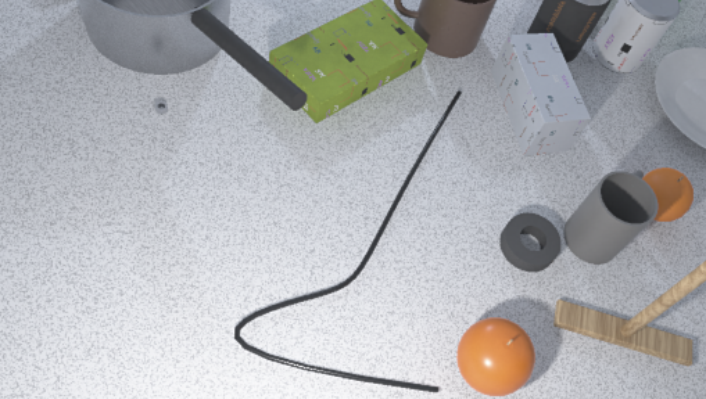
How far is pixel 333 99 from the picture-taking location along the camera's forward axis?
863 millimetres

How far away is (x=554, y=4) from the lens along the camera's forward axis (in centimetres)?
93.1

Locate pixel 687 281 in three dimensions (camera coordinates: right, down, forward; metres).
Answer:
(0.314, 0.077, 0.677)

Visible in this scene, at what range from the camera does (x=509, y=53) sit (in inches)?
36.03

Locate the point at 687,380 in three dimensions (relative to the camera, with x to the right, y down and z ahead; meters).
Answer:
(0.367, 0.199, 0.787)

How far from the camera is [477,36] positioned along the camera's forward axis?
3.139 feet

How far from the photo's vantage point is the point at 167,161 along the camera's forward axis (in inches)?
32.48

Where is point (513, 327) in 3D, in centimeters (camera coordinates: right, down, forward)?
(15.7, 12.5, 71.3)

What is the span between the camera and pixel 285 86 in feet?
2.456

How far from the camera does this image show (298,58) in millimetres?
880

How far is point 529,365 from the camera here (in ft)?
2.299

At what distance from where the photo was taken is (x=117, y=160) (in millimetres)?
816
